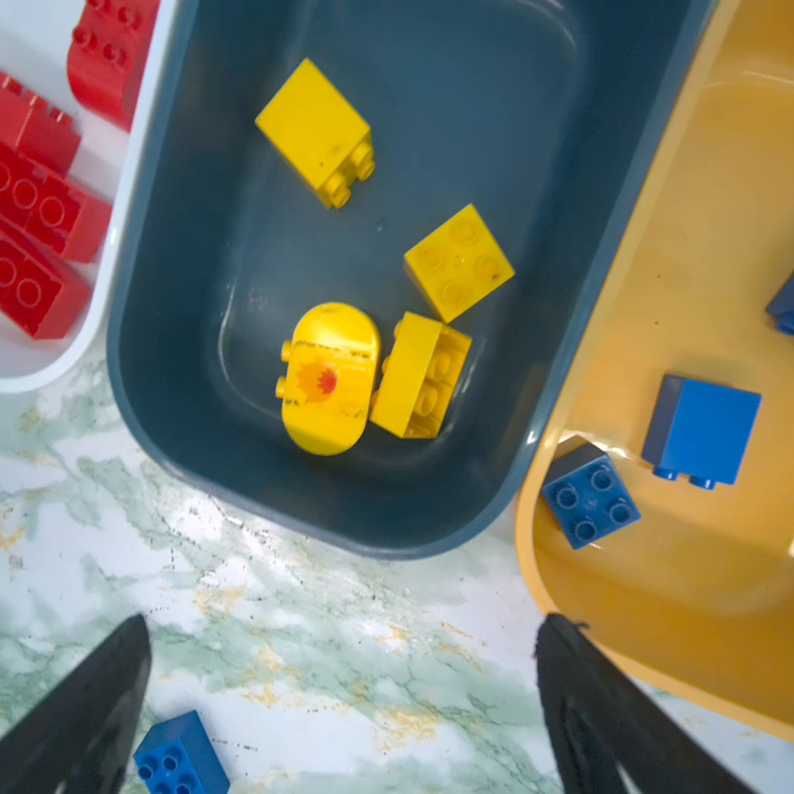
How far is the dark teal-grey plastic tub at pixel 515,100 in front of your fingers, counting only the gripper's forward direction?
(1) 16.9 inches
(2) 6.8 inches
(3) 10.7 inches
2
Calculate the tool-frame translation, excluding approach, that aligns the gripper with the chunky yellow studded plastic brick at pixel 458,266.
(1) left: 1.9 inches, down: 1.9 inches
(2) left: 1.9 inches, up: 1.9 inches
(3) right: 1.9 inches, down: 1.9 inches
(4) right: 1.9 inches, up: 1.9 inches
4
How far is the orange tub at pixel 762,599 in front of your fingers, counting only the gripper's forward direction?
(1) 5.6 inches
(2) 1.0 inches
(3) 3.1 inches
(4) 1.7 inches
3
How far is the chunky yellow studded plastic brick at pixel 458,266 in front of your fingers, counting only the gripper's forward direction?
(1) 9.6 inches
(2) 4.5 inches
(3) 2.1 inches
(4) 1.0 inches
2
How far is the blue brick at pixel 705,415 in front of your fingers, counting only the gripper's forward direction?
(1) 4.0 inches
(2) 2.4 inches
1
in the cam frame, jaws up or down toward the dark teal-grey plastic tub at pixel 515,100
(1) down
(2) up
2
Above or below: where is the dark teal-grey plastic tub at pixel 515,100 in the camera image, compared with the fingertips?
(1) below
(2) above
2
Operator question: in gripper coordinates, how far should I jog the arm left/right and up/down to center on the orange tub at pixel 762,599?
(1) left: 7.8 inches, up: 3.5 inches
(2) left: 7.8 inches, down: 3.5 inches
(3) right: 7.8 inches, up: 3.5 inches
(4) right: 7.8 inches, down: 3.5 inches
4
